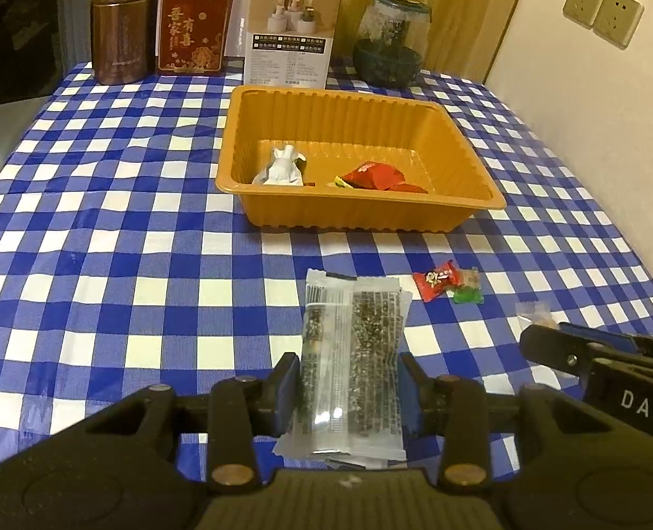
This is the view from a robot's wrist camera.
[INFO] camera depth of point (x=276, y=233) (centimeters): 37.4
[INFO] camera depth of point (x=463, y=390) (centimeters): 8.9
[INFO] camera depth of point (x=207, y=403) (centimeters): 9.2
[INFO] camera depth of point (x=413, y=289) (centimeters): 35.4
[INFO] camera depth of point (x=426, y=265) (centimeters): 37.8
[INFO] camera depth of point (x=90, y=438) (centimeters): 6.3
